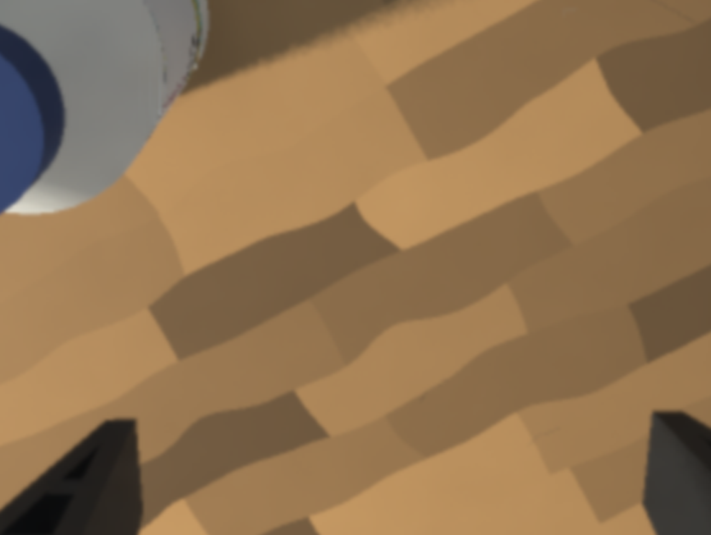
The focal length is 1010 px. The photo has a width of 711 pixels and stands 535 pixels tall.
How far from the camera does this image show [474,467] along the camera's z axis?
1.018ft

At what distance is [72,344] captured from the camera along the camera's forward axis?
293 mm

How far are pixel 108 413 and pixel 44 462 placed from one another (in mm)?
27

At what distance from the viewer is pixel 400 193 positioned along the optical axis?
0.909ft

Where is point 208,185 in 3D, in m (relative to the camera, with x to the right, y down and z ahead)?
(-0.040, -0.022, 0.275)

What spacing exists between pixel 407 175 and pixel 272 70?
46 millimetres

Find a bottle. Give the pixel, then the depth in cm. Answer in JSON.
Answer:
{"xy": [24, 67], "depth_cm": 14.8}

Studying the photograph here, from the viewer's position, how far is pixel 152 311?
11.38 inches

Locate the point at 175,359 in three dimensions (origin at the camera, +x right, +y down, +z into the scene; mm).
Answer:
(-53, 27, 295)

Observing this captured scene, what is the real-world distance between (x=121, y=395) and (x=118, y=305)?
29 mm

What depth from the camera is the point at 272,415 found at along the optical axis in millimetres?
303

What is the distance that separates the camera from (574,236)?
0.928 feet

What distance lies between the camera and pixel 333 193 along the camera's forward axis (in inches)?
10.90

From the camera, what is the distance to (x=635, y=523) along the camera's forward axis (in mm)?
319
